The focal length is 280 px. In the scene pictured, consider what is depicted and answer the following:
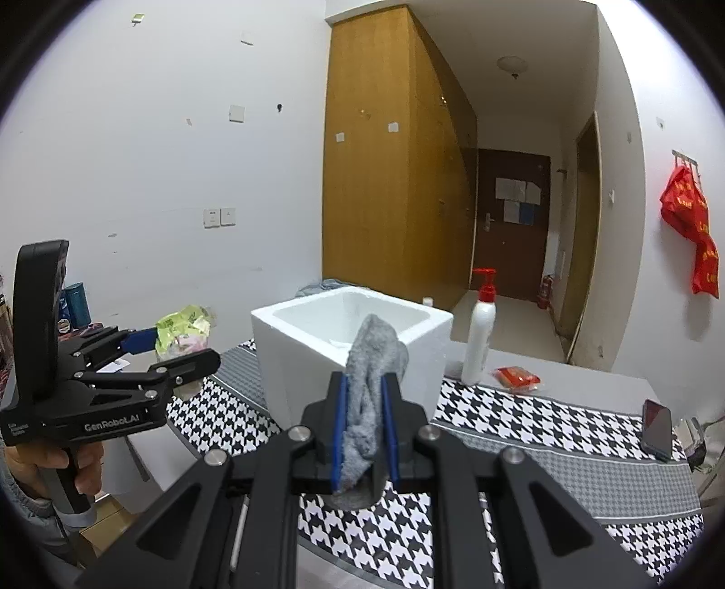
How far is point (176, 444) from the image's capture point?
0.281 metres

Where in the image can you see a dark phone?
[657,428]

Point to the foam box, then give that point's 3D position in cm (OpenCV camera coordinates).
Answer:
(317,358), at (-3.8, 4.3, 23.3)

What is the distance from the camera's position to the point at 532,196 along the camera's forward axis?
9.810 feet

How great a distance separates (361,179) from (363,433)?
1.635 m

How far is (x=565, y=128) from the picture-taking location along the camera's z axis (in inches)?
83.54

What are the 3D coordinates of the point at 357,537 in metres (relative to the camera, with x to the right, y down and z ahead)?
(-0.005, 0.220, 0.199)

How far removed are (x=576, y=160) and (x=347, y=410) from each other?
125.64 inches

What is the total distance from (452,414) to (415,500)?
0.165 m

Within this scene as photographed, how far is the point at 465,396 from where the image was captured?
0.421 m

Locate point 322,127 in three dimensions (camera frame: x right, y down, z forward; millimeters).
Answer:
(-262, -1175, 1512)

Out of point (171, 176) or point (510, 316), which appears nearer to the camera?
point (171, 176)

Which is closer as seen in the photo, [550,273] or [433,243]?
[433,243]

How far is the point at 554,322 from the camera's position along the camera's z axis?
258.1 centimetres

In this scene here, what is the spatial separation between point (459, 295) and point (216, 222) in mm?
2870

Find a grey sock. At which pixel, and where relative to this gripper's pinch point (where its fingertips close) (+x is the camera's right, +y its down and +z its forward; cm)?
(369, 385), offset (0.2, -0.4, -1.7)

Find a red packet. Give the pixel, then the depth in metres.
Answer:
(517, 377), 0.423 metres

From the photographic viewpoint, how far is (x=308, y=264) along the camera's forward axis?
5.670 feet

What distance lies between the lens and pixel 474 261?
12.105 feet

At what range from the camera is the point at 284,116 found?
1.243 m

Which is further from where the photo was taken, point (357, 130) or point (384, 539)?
point (357, 130)
